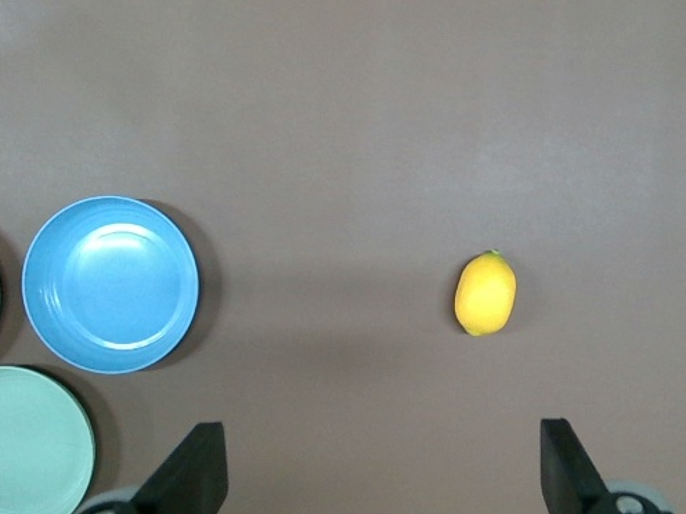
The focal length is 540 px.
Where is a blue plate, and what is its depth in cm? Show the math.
Position in the image: (109, 271)
Edge pixels: (110, 196), (110, 372)
Apparent span = 372 - 196 = 176 px
True span: about 19.5 cm
Distance = focal length * true span / apparent span = 540 * 19.5 / 176 = 59.8 cm
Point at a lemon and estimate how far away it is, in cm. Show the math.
Position in the image: (486, 292)
Edge pixels: (485, 252), (485, 333)
Apparent span = 333 - 252 = 81 px
True span: about 8.4 cm
Distance = focal length * true span / apparent span = 540 * 8.4 / 81 = 56.0 cm
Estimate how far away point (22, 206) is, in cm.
60.9
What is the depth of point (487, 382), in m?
0.596
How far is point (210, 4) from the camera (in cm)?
60.1
